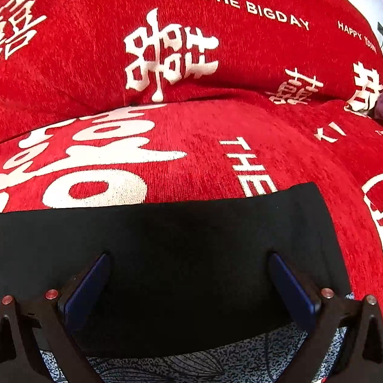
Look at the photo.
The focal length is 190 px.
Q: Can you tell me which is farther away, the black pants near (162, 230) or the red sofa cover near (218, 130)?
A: The red sofa cover.
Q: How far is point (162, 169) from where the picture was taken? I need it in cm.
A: Around 17.7 centimeters.
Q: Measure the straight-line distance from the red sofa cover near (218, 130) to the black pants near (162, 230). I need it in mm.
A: Around 165 millimeters.
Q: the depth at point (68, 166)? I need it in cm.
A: Around 18.9 centimeters.
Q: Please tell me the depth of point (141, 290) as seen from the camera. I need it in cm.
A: Around 9.8 centimeters.
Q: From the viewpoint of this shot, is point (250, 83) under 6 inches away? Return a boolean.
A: False
